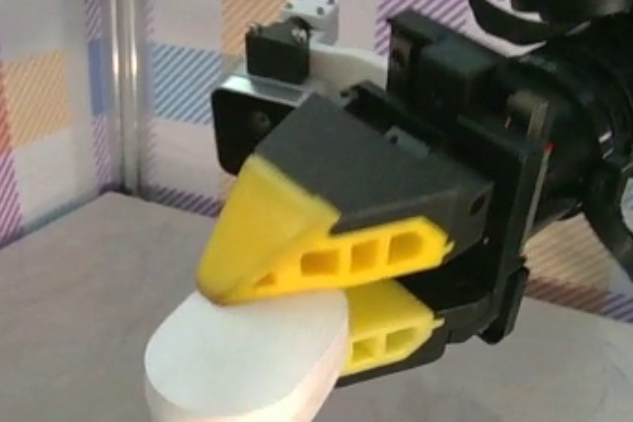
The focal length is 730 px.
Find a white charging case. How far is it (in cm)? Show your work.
Pixel: (238, 375)
Opposite edges: (146, 384), (335, 381)
Apparent size = sqrt((335 - 146)**2 + (384 - 381)**2) = 189 px
Real size ~ 4.5 cm
Distance from the camera = focal length * real size / apparent size = 730 * 4.5 / 189 = 17.4 cm
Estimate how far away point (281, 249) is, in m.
0.175
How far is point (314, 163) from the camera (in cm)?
18.7
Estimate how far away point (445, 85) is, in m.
0.199
